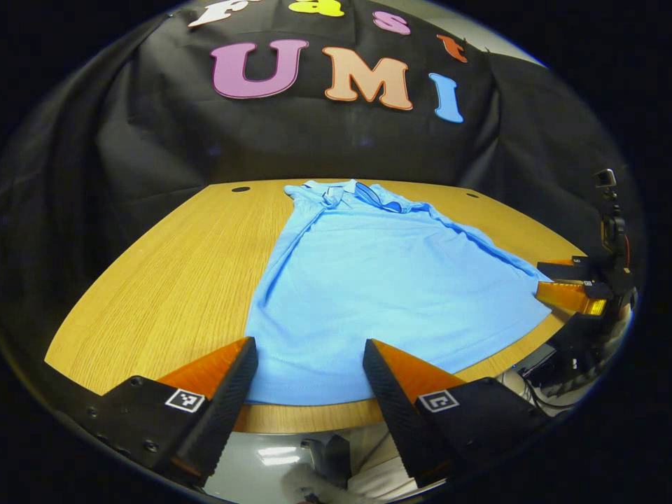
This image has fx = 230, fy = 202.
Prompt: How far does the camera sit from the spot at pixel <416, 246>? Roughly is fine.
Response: About 31 centimeters.

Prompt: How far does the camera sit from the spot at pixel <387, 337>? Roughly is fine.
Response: About 17 centimeters.

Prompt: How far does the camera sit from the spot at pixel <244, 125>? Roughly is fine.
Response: About 57 centimeters.

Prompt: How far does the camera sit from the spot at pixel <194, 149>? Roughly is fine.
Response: About 56 centimeters.

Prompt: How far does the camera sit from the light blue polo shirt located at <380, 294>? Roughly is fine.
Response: About 22 centimeters.

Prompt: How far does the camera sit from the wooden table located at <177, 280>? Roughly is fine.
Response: About 21 centimeters.

